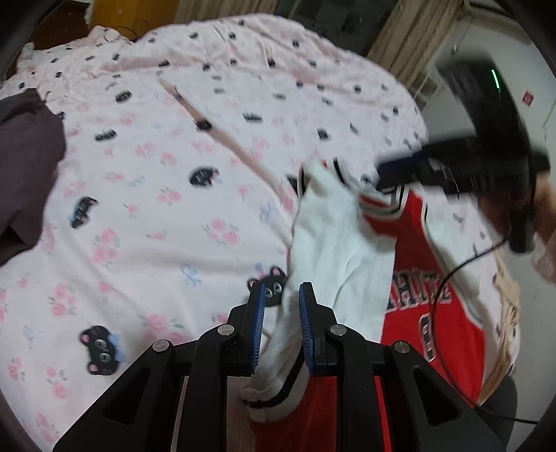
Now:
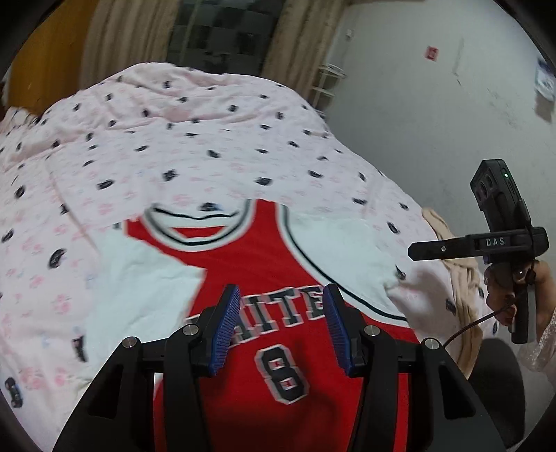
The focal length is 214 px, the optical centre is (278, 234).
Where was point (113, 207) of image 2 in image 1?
[271, 145]
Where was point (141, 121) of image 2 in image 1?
[266, 69]
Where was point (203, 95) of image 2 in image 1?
[331, 66]
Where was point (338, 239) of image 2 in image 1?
[449, 245]
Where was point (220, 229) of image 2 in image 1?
[384, 205]
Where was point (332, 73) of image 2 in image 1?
[431, 81]
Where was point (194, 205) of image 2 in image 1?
[355, 173]
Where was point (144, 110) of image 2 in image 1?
[270, 60]
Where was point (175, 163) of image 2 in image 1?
[323, 125]
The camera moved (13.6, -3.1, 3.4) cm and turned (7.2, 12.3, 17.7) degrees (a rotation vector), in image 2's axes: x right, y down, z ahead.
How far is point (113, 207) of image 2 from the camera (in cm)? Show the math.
Match in image 1: (271, 145)
Lens distortion: too large to triangulate
Estimated depth ≈ 23.4 cm
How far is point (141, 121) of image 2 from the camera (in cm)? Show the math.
Match in image 1: (266, 69)
Lens distortion: too large to triangulate
Estimated depth ≈ 48.9 cm
